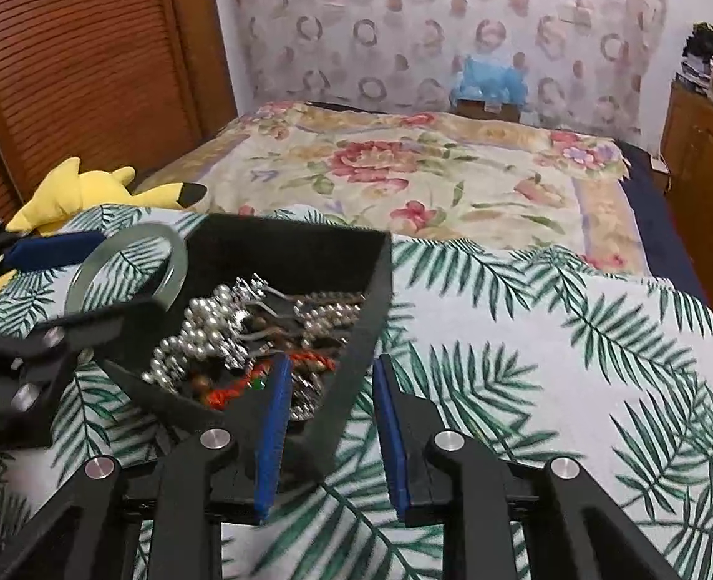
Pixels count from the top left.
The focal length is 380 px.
depth diff the spot at pixel (440, 139) - the spot at pixel (303, 471) (millimetres)	957
depth diff the spot at pixel (506, 292) - the spot at pixel (592, 410) (millimetres)	70
depth diff the spot at pixel (135, 376) - the spot at pixel (541, 504) (millimetres)	86
camera-to-spot at pixel (500, 301) distance (millimetres)	245
direct distance the spot at pixel (506, 292)–the spot at pixel (541, 504) (millimetres)	200
the spot at pixel (440, 139) ↔ the spot at pixel (500, 301) distance (millimetres)	1007
